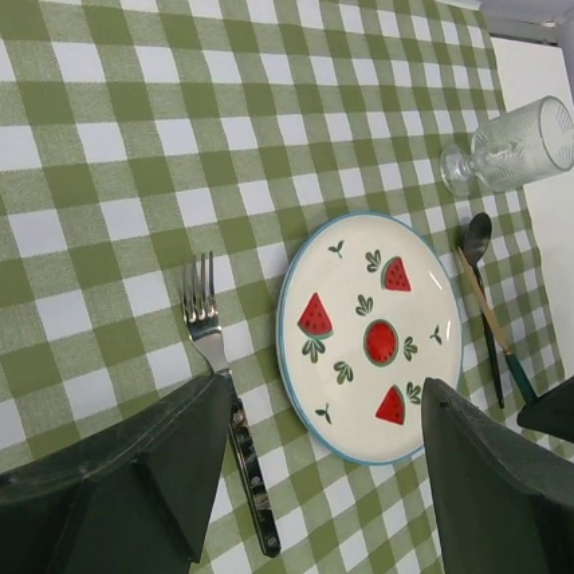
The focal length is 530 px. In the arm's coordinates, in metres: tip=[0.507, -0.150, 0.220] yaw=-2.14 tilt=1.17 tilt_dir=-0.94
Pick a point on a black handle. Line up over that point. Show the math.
Black handle: pixel (240, 432)
Where the gripper would land: (108, 391)
Offset right in the image ≈ 0.084 m
Offset up in the image ≈ -0.026 m
Image right, in the arm's axes = (cos(yaw), sin(yaw)) = (cos(-2.14), sin(-2.14)) = (-0.539, -0.842)
Image up, in the arm's axes = (-sin(yaw), cos(yaw)) = (0.842, -0.539)
Move = offset right × image right + offset up × image up = 0.084 × (-0.539, -0.842) + (-0.026) × (0.842, -0.539) = (-0.067, -0.057) m
Goal = tip + move = (0.507, -0.150) + (-0.067, -0.057) = (0.440, -0.207) m
Length of the move = √((-0.067)² + (-0.057)²) = 0.088 m
Lined up before the move (within 0.02 m)? 0.088 ≥ 0.02, so no
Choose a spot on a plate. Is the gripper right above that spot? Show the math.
Plate: pixel (368, 314)
Where the gripper would land: (108, 391)
Offset right in the image ≈ 0.202 m
Offset up in the image ≈ 0.067 m
Image right, in the arm's axes = (cos(yaw), sin(yaw)) = (cos(-2.14), sin(-2.14)) = (-0.539, -0.842)
Image up, in the arm's axes = (-sin(yaw), cos(yaw)) = (0.842, -0.539)
Move = offset right × image right + offset up × image up = 0.202 × (-0.539, -0.842) + 0.067 × (0.842, -0.539) = (-0.052, -0.206) m
Goal = tip + move = (0.507, -0.150) + (-0.052, -0.206) = (0.455, -0.356) m
Length of the move = √((-0.052)² + (-0.206)²) = 0.212 m
Lined up (within 0.02 m)? 0.212 ≥ 0.02, so no
